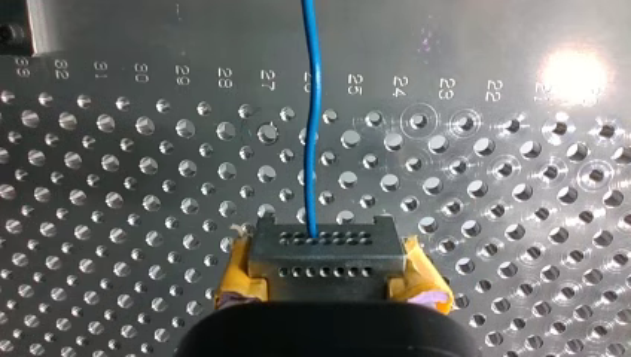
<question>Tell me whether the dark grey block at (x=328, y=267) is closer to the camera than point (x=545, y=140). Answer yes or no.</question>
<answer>yes</answer>
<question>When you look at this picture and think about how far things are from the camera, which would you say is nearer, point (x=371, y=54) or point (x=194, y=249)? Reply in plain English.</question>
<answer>Point (x=371, y=54) is in front.</answer>
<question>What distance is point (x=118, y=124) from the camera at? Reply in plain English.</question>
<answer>The camera is 219 millimetres from point (x=118, y=124).</answer>
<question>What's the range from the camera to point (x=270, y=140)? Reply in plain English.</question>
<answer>213 millimetres, roughly.</answer>
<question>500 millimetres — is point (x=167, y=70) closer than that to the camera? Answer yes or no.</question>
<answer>yes</answer>
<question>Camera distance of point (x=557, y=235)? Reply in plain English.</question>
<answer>Its depth is about 213 millimetres.</answer>
